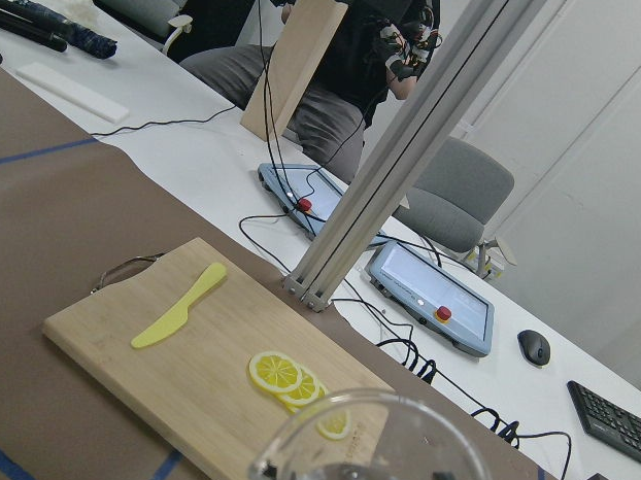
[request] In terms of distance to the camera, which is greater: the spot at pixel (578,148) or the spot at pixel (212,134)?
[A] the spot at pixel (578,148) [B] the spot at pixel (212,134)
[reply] A
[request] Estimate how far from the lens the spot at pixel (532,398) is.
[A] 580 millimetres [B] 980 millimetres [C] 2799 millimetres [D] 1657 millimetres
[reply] B
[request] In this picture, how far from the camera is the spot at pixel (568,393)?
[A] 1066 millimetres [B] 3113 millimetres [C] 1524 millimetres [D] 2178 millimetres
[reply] A
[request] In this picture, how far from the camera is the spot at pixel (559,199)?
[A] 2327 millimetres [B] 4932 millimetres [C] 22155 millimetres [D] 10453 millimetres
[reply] A
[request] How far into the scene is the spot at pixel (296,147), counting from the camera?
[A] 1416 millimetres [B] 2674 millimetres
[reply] A
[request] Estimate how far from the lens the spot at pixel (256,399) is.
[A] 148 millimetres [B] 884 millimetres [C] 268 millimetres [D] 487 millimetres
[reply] D
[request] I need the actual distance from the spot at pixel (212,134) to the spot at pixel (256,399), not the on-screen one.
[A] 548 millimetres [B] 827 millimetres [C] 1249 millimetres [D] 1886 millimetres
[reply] B
